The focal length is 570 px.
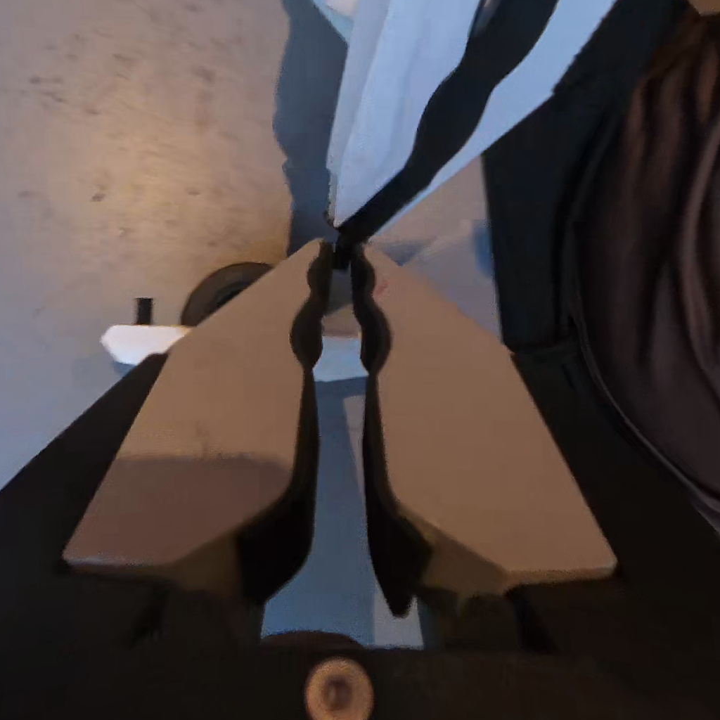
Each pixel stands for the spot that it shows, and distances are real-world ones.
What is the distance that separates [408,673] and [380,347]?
0.056m

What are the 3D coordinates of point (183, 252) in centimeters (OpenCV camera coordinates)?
(-6.0, -3.8, 18.7)

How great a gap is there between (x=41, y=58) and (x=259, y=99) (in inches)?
2.78

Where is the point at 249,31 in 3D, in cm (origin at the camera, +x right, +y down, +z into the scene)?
(-4.0, -12.1, 19.2)

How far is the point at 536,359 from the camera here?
0.358 meters

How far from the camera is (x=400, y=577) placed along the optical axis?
7.9cm

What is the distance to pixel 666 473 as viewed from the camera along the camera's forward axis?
0.373m

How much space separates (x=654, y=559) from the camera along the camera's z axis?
0.069 meters

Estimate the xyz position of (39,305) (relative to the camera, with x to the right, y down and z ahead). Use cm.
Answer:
(-10.0, -1.9, 17.3)

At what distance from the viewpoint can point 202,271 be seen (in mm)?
189

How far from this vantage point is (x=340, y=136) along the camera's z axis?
130 millimetres

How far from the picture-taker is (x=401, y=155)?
0.431ft

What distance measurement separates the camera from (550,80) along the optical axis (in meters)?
0.141

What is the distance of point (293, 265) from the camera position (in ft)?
0.387
